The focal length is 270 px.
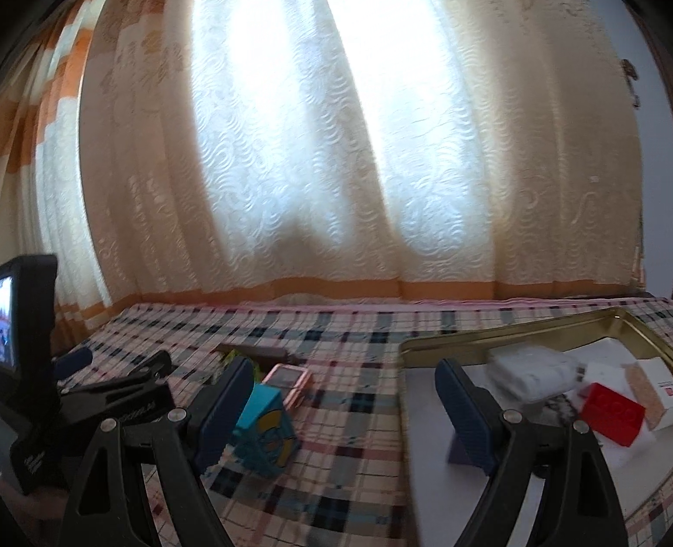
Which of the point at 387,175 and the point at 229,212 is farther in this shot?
the point at 229,212

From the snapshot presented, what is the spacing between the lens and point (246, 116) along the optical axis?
34.7cm

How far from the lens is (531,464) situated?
42 mm

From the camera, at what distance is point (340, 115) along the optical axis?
292 millimetres

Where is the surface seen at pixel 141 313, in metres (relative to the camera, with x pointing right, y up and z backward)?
(-0.439, -0.083, -0.481)

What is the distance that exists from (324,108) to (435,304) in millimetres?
304

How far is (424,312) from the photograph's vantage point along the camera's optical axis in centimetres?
34.4

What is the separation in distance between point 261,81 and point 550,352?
487 millimetres

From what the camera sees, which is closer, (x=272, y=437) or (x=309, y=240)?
(x=272, y=437)

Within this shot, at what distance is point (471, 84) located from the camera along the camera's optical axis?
274 mm

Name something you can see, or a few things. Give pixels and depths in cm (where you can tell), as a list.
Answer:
- white carton (654,386)
- red brick (613,414)
- teal box (266,427): 14.4 cm
- gold-rimmed tray (506,332): 20.4 cm
- clear plastic box (532,371)

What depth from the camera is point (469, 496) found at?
107mm

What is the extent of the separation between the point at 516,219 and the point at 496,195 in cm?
4.4

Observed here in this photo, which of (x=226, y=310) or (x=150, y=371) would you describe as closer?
(x=150, y=371)

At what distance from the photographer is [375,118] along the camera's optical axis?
0.984 ft

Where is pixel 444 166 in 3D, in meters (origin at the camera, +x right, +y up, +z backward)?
(0.131, 0.134, -0.293)

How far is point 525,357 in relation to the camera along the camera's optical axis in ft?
0.564

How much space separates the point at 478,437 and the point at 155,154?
0.566 metres
